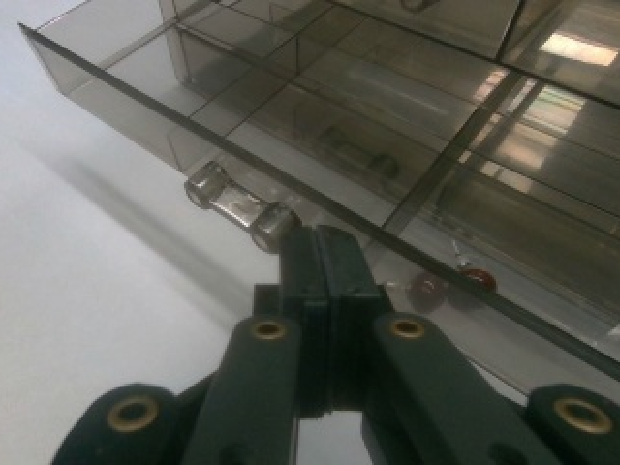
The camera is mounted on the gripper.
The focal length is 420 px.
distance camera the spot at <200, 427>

4.9 centimetres.

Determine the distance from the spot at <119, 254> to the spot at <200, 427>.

13.1 centimetres.

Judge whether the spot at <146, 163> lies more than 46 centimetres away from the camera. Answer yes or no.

No.

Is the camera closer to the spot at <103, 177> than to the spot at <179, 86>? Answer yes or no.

Yes.

